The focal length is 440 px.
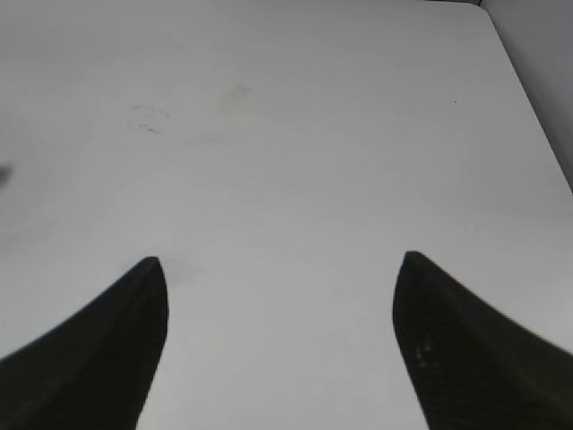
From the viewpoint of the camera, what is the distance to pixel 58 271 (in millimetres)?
338

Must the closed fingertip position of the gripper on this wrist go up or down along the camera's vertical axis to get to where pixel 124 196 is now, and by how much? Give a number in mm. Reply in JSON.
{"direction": "up", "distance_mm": 27}

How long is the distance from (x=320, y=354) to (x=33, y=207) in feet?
0.871

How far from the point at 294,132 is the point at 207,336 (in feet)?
0.714

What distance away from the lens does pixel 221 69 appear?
49.6cm

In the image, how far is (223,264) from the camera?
0.348 metres

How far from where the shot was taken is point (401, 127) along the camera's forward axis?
0.449 metres

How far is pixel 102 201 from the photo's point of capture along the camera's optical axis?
1.247 feet

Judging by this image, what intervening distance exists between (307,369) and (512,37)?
18.77 inches

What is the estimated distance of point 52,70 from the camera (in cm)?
48.5

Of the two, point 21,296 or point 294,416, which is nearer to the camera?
point 294,416

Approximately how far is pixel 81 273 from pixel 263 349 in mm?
152

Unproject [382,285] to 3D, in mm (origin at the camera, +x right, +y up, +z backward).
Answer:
(74, -67, -343)

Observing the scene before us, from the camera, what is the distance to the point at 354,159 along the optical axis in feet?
1.384

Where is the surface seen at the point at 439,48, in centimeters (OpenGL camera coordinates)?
(18.2, 18.1, -53.3)

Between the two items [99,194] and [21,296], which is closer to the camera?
[21,296]

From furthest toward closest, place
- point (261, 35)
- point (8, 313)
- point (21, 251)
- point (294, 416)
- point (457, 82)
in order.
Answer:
point (261, 35), point (457, 82), point (21, 251), point (8, 313), point (294, 416)

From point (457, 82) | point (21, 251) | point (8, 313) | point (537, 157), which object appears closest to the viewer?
point (8, 313)

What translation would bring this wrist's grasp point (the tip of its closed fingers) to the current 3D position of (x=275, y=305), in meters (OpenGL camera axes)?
(-0.009, -0.055, -0.208)

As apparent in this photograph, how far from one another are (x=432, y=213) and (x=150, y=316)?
1.060 ft

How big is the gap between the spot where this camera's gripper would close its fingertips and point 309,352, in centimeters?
20.6

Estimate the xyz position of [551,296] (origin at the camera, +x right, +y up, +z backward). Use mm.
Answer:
(203, -76, -342)

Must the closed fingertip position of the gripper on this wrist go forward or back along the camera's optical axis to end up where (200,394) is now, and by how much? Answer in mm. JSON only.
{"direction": "forward", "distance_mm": 170}

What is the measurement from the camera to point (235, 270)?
345mm

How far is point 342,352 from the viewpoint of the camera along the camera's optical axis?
0.310 metres

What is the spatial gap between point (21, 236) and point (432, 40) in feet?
1.604

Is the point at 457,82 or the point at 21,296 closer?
the point at 21,296
